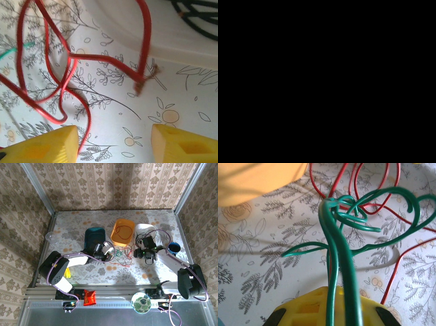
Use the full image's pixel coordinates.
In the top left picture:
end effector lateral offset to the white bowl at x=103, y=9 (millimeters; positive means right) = -9
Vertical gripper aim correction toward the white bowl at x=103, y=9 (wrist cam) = up
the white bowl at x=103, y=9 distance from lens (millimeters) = 144
